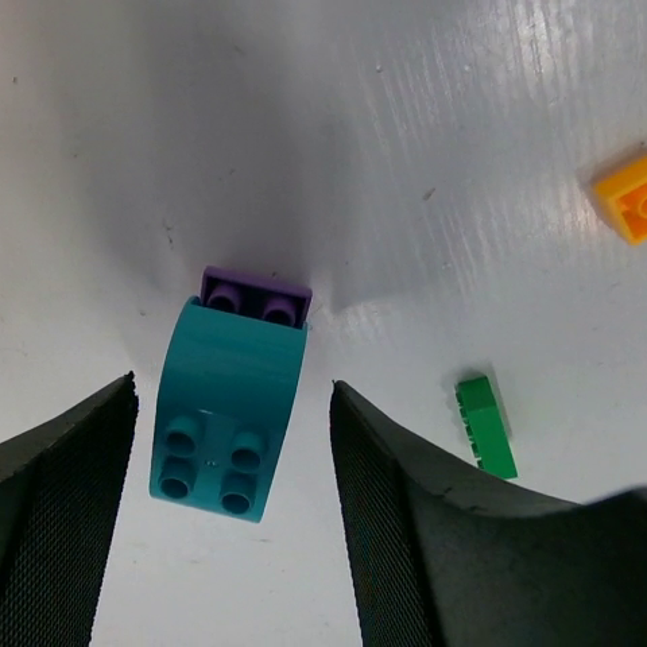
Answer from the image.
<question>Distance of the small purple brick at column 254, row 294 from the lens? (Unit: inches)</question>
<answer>6.4</answer>
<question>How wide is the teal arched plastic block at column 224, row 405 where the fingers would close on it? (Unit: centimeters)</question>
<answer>3.2</answer>
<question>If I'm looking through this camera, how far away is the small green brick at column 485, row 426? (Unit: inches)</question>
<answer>6.7</answer>
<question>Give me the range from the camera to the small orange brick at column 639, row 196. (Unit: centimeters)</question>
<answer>13.0</answer>
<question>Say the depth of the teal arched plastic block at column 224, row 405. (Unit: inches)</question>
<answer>5.0</answer>
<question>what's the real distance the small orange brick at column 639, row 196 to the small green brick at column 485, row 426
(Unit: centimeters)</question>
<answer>7.9</answer>
